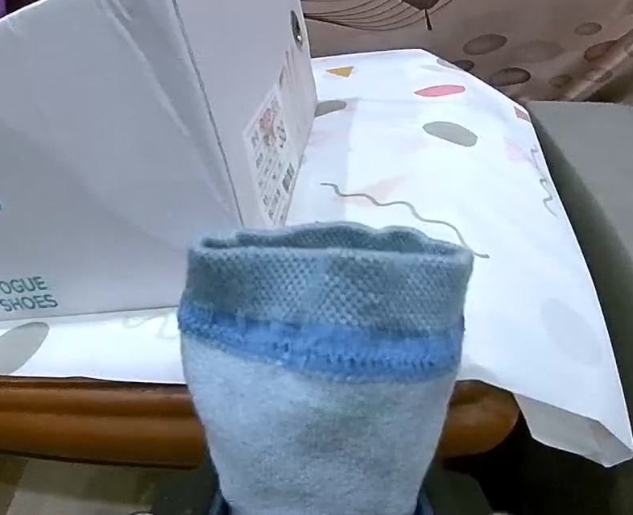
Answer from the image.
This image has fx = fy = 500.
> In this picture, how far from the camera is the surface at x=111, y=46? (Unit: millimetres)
About 115 millimetres.
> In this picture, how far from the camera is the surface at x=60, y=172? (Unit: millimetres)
About 137 millimetres.
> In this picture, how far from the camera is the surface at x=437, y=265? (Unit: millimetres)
About 65 millimetres.
